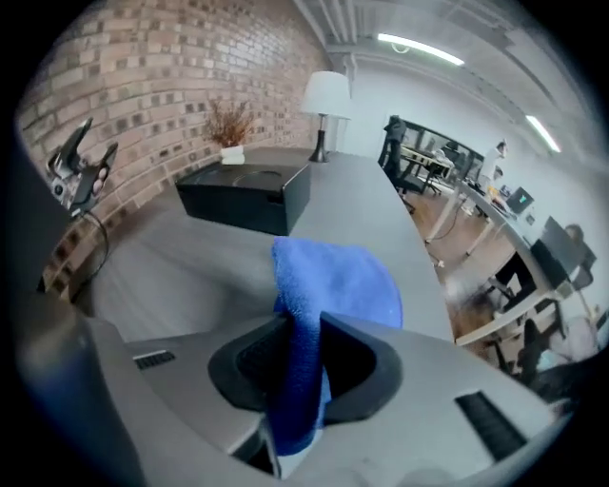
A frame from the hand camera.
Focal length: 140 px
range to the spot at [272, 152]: 28.8 inches
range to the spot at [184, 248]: 7.8 inches
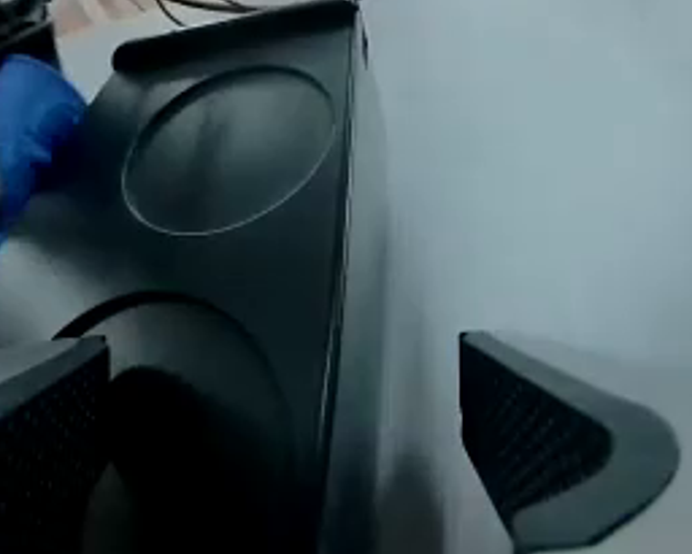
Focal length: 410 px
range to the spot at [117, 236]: 4.9 inches
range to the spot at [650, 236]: 6.6 inches
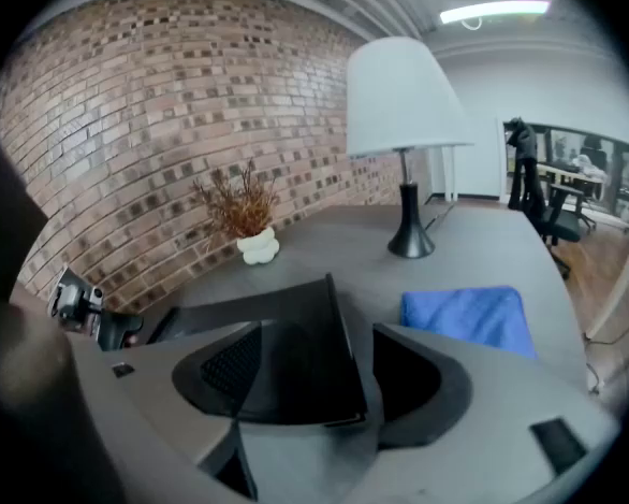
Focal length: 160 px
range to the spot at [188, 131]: 16.7 inches
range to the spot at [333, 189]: 38.0 inches
